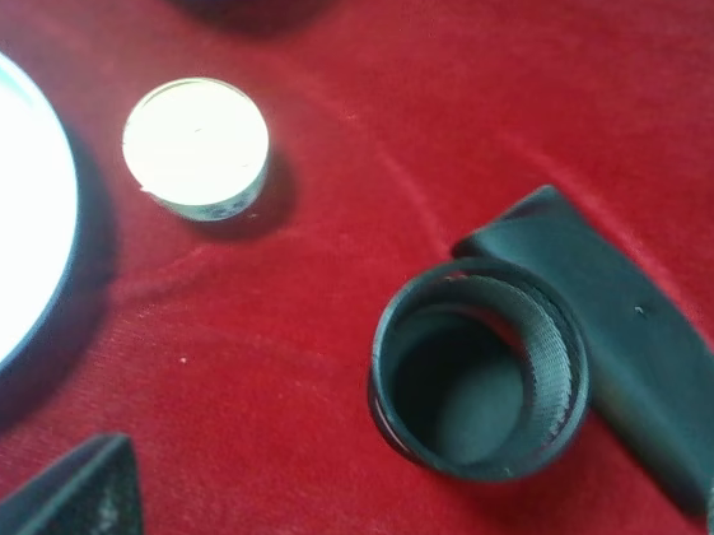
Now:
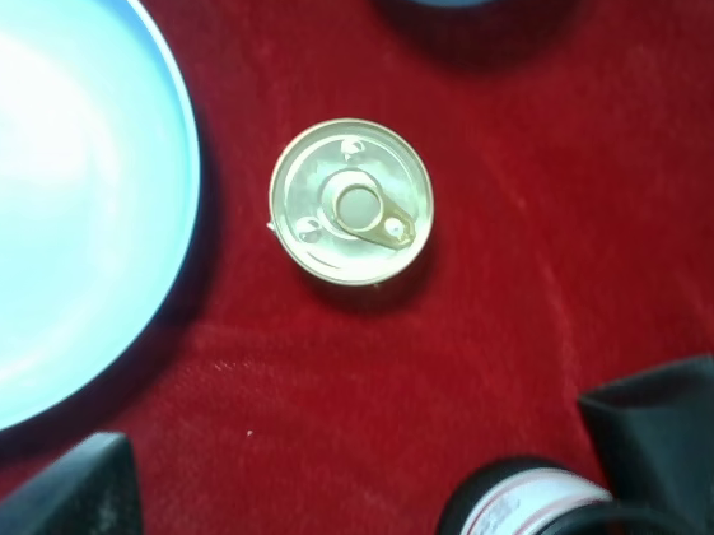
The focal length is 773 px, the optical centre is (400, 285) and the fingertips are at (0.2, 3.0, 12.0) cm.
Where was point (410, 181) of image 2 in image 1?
[241, 113]
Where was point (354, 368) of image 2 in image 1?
[255, 284]
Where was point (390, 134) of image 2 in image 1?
[216, 84]
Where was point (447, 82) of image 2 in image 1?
[262, 47]
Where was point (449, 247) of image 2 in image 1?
[304, 169]
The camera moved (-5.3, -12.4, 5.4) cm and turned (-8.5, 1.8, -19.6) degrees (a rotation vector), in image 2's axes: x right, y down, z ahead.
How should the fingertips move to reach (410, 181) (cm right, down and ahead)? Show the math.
In image 1: (241, 113)
Lens distortion: small
With the camera's turn undone = (241, 113) rotated by (8.5, -1.8, 19.6) degrees = (298, -63)
Parallax in y = -63 - 181 = -244 px
Pixels from centre = -63 - 285 = -348 px
Depth = (focal length × move down - pixels from centre × move ahead) / parallax = (773 × (-12.4) - (-348) × 5.4) / (-244) = (-9585.2 - (-1879.2)) / (-244) = -7706 / (-244) = 31.6 cm
Right of the camera = (x - centre x) × depth / focal length = (410 - 400) × 31.6 / 773 = 0.4 cm
Down from the camera = (y - centre y) × depth / focal length = (181 - 285) × 31.6 / 773 = -4.3 cm
Offset = (right, down, depth) - fingertips = (0.4, -4.3, 31.6) - (0.2, 3.0, 12.0) = (0.2, -7.3, 19.6) cm
Between the fingers? no
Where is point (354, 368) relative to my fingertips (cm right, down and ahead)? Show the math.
In image 1: (255, 284)
Lens distortion: small
With the camera's turn undone = (255, 284) rotated by (8.5, -1.8, 19.6) degrees = (256, 116)
Parallax in y = 116 - 368 = -252 px
Pixels from centre = 116 - 285 = -169 px
Depth = (focal length × move down - pixels from centre × move ahead) / parallax = (773 × (-12.4) - (-169) × 5.4) / (-252) = (-9585.2 - (-912.6)) / (-252) = -8672.6 / (-252) = 34.4 cm
Right of the camera = (x - centre x) × depth / focal length = (354 - 400) × 34.4 / 773 = -2.0 cm
Down from the camera = (y - centre y) × depth / focal length = (368 - 285) × 34.4 / 773 = 3.7 cm
Offset = (right, down, depth) - fingertips = (-2.0, 3.7, 34.4) - (0.2, 3.0, 12.0) = (-2.2, 0.7, 22.4) cm
Between the fingers? no
